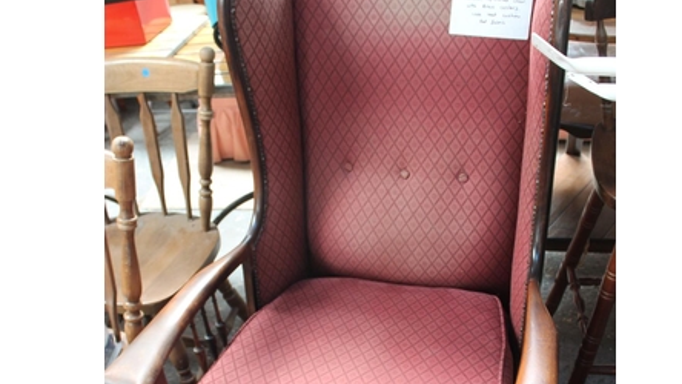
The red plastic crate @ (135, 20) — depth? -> It's about 218.5 cm away.
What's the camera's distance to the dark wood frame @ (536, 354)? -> Close to 132.1 cm.
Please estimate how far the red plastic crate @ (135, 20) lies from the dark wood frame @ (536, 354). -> Around 144.8 cm.
